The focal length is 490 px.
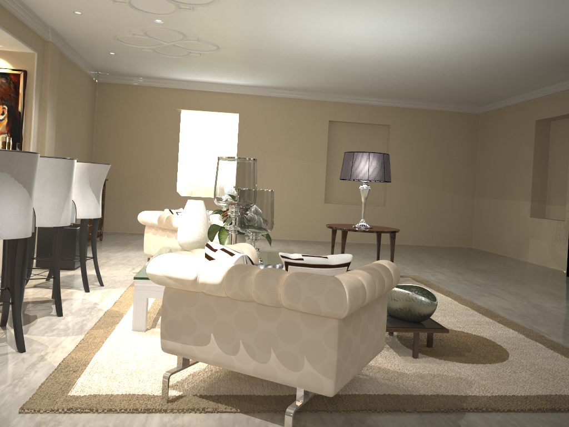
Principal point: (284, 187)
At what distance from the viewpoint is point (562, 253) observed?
6083 millimetres

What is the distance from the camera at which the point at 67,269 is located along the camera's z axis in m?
4.37

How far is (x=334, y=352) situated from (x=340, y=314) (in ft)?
0.47

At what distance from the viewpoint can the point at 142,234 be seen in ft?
24.2

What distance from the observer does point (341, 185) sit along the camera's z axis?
8.09m

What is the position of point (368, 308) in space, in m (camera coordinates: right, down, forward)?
(0.32, 0.47, 1.89)

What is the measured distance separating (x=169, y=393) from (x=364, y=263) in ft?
13.3

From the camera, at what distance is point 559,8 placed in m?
3.87

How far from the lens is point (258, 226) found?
3004 millimetres

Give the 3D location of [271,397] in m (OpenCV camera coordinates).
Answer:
(-0.05, 0.83, 1.94)

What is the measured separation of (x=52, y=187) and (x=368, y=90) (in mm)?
5511

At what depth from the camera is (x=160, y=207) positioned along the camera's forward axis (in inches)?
299

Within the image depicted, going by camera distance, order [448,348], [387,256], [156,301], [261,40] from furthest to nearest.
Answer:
[387,256] > [261,40] > [156,301] > [448,348]

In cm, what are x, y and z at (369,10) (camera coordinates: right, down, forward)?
(72, -149, 417)

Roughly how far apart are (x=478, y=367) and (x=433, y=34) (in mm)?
3307

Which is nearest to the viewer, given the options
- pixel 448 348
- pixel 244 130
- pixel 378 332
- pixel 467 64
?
pixel 378 332

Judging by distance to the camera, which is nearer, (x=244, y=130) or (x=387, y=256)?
(x=387, y=256)

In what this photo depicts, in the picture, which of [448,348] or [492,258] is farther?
[492,258]

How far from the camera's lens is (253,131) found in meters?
7.76

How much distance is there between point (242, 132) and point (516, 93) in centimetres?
408

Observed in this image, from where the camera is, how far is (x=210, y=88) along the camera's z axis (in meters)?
7.64

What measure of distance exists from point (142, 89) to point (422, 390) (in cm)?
655

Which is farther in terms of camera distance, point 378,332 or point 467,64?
point 467,64
